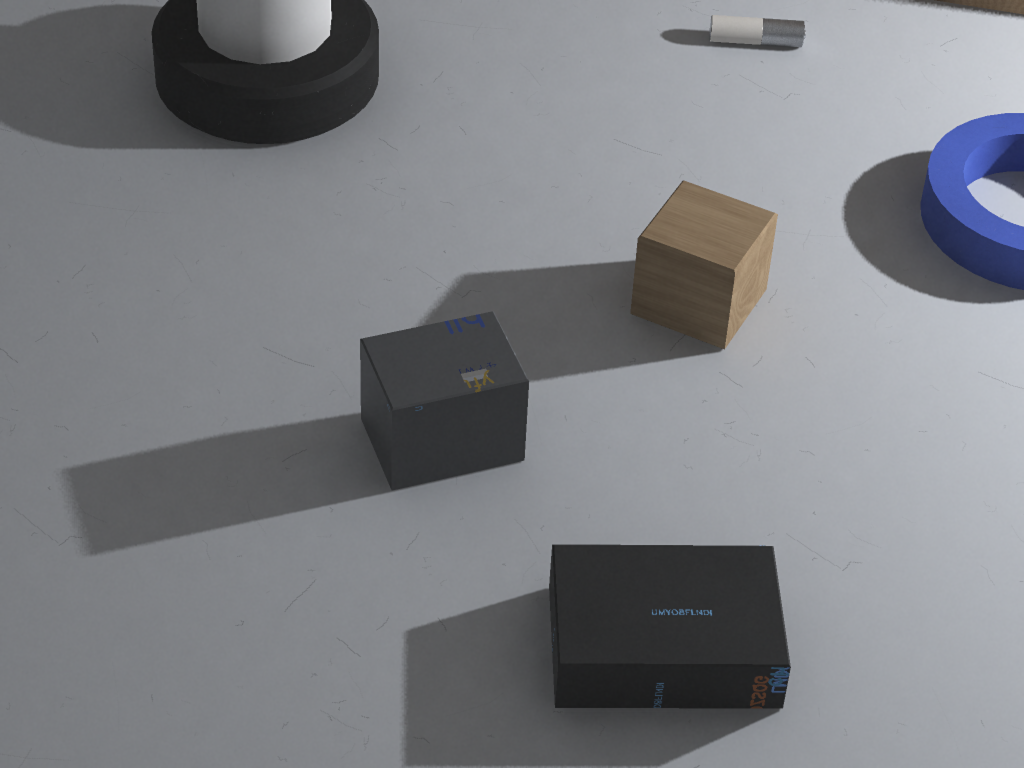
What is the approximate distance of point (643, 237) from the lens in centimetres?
105.2

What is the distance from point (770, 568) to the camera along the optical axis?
93.7 cm

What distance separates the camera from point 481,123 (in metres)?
1.188

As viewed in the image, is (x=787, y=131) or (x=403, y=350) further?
(x=787, y=131)

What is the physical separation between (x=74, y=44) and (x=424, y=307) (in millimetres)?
277

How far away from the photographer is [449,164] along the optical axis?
1.163 m

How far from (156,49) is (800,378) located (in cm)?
37.1

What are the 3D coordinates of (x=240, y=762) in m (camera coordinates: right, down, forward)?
(-0.105, 0.146, 0.891)

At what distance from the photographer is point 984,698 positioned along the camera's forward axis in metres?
0.928

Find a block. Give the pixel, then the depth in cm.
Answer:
(703,264), 104.3 cm

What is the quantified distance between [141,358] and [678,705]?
0.305 metres

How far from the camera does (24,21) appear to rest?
4.059 ft

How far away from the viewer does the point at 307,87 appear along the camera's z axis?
1149 millimetres

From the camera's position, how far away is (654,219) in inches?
41.77

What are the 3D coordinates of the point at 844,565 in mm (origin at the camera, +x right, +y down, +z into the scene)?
(141, 77, 977)

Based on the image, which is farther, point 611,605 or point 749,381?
point 749,381

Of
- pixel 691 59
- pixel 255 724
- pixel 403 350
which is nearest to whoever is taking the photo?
pixel 255 724

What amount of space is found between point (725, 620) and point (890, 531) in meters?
0.113

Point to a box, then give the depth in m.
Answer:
(667, 627), 0.913 m
